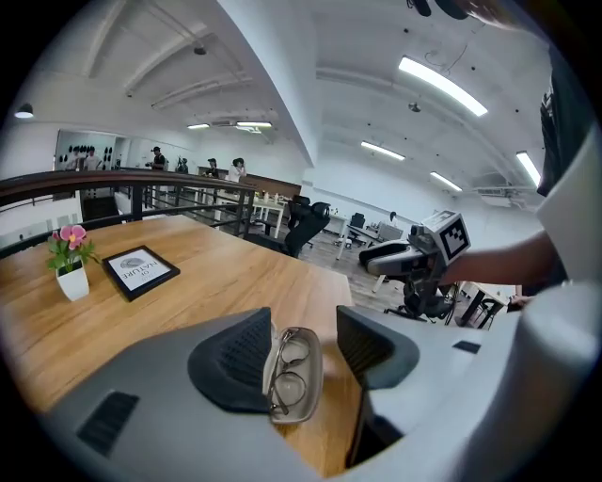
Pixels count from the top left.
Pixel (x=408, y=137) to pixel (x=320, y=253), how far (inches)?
~148.0 in
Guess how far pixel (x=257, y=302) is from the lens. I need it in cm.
~32.1 cm
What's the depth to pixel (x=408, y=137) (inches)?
~104.7 in
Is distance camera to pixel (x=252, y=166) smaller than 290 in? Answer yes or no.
Yes
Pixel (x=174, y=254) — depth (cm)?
~37.0 cm
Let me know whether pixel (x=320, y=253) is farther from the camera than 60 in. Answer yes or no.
Yes
